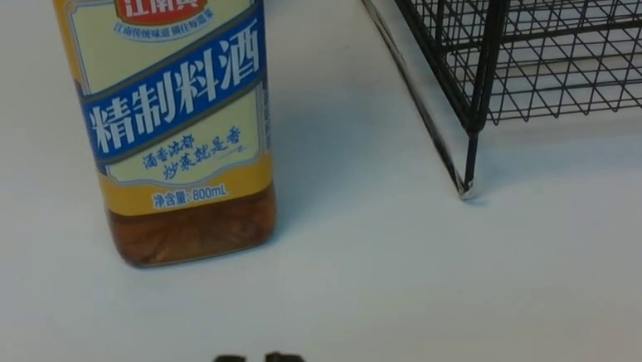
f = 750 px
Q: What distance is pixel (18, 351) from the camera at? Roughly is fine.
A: around 290 millimeters
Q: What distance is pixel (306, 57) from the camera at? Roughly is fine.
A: around 476 millimeters
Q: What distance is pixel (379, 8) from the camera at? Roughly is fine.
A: around 523 millimeters
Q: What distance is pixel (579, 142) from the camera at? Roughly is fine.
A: around 405 millimeters
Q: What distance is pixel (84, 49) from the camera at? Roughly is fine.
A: around 253 millimeters
